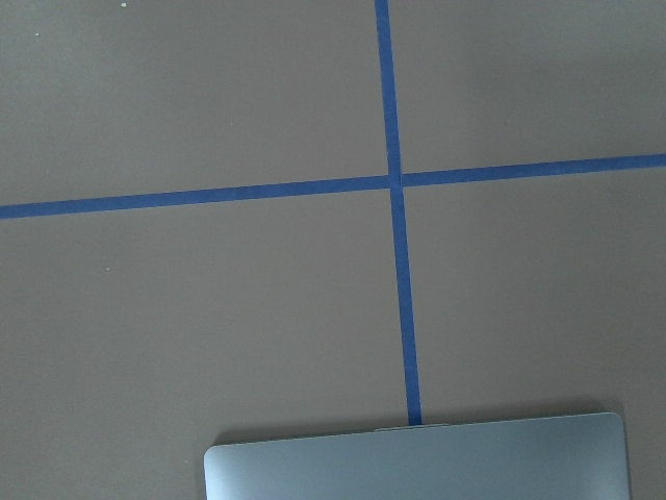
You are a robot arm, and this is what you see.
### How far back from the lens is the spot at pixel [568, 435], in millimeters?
351 mm.

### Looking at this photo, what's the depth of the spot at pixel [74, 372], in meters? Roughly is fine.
0.37 m.

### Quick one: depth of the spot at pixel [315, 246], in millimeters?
367 mm.

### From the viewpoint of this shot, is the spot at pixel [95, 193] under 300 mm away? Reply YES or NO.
NO.

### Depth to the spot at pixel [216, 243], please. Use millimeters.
369 mm.

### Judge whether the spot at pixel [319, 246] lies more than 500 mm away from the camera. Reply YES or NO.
NO.

